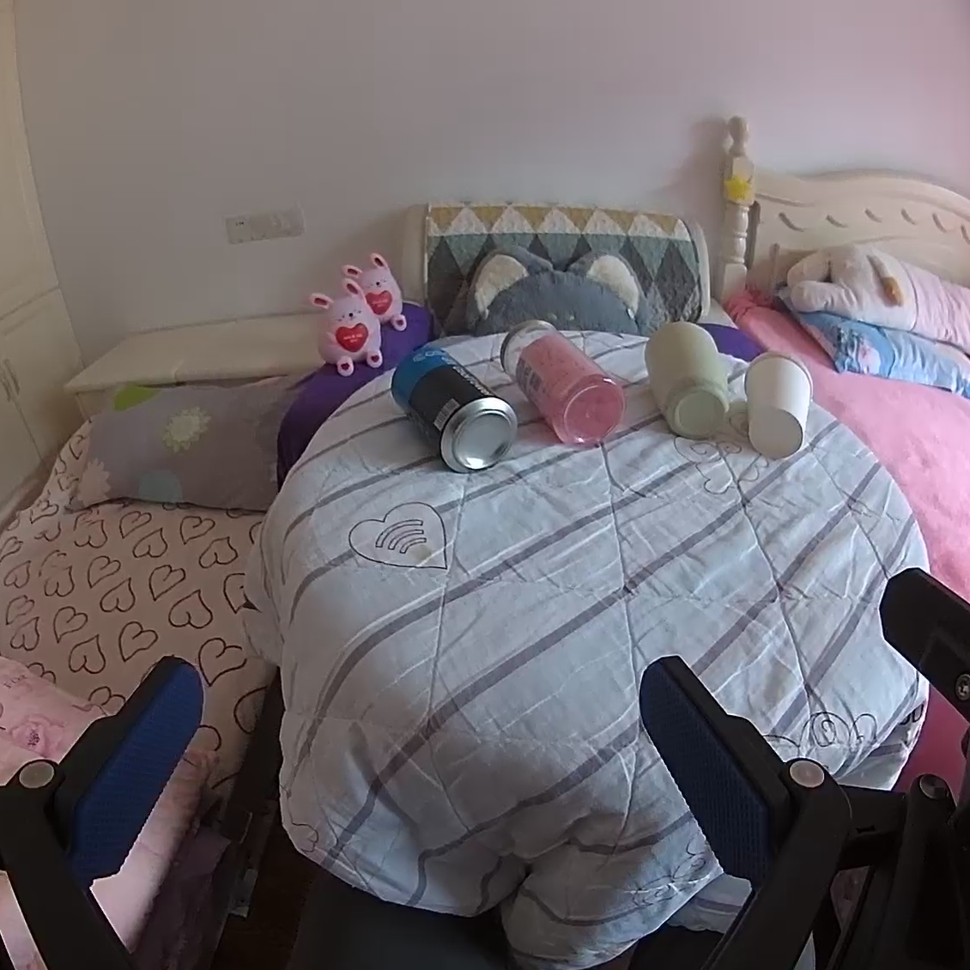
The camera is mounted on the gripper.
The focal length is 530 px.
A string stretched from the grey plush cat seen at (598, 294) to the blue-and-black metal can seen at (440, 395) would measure 82.3 centimeters.
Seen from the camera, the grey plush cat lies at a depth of 103.3 centimeters.
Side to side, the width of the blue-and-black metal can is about 6.0 centimeters.
